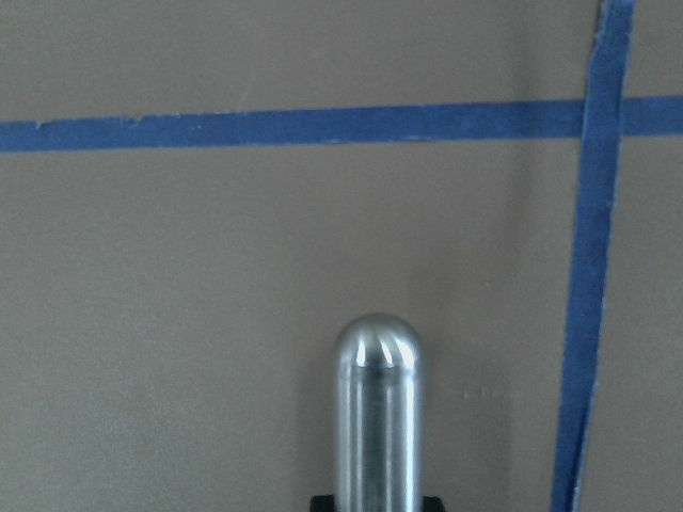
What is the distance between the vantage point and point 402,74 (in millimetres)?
136

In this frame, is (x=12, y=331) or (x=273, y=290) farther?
(x=12, y=331)

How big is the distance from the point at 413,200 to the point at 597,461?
10.0 centimetres

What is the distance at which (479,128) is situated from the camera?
136mm

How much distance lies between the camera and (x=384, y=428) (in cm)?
14.9

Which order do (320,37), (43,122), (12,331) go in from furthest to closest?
(12,331) > (43,122) > (320,37)

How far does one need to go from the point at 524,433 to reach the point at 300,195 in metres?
0.102

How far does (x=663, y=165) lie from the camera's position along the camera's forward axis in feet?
0.429

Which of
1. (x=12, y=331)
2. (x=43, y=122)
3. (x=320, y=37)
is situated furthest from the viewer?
(x=12, y=331)

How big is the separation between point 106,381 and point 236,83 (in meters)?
0.114

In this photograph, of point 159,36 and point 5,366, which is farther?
point 5,366

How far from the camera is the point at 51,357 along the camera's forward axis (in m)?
0.180

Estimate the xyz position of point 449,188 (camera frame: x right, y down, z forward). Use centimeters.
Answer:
(3.1, -2.0, 14.2)

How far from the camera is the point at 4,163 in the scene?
0.164 m

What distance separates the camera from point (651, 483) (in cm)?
15.2

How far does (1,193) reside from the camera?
0.167 meters

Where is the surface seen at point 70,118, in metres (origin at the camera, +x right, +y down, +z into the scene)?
(-0.086, -0.044, 0.156)

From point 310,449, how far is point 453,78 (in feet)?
0.415

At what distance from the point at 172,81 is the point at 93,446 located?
13.6cm

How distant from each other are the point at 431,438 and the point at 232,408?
68 millimetres

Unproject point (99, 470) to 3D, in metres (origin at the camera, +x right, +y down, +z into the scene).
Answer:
(-0.092, 0.081, 0.188)

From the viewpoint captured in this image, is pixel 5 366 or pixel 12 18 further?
pixel 5 366

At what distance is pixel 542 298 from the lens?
0.474ft
